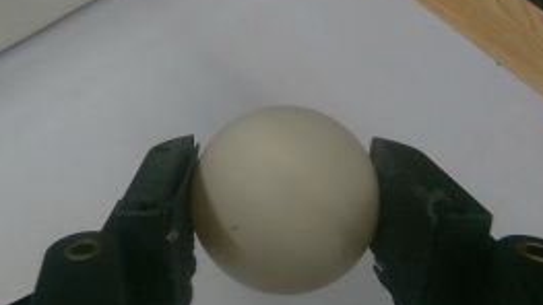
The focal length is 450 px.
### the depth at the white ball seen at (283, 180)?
0.085 meters

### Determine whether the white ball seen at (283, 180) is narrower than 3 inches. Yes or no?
Yes

